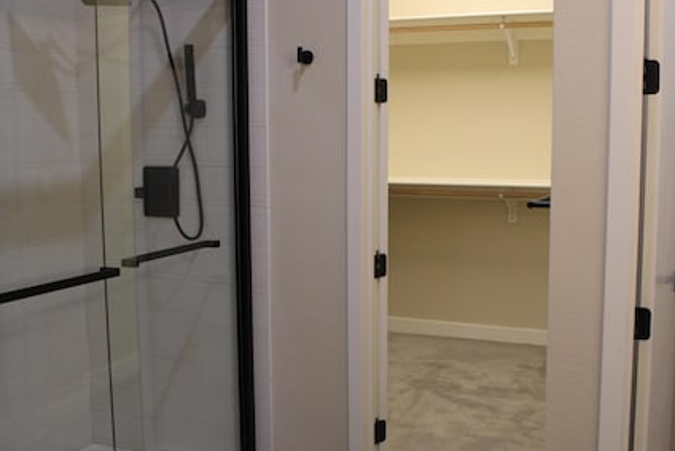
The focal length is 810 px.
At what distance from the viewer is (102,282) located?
2536 mm

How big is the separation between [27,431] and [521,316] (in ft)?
9.72

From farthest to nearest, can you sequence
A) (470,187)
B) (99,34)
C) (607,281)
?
(470,187) → (99,34) → (607,281)

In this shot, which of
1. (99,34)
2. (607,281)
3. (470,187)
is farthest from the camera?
(470,187)

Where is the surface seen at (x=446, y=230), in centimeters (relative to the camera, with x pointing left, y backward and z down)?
(-68, -500, 3)

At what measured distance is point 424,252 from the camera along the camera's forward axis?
5.08 metres

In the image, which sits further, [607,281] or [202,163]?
[202,163]

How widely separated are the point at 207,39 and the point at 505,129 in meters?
2.43

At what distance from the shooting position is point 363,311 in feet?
9.10

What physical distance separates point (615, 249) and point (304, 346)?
1.36 meters

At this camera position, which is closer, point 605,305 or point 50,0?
point 605,305

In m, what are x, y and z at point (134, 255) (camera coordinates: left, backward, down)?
(0.64, -2.60, 0.10)

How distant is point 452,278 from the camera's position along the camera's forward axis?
198 inches

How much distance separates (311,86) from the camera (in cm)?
276

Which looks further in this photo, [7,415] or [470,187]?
[470,187]

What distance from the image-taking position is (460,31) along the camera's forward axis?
4605mm

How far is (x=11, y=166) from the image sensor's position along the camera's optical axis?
272cm

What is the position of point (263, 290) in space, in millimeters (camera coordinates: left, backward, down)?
(262, -2903, 233)

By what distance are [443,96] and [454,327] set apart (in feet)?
4.69

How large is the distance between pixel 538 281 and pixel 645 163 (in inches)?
118

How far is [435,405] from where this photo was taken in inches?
153

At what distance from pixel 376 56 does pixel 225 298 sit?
993 millimetres

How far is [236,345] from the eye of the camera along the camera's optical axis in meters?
2.92
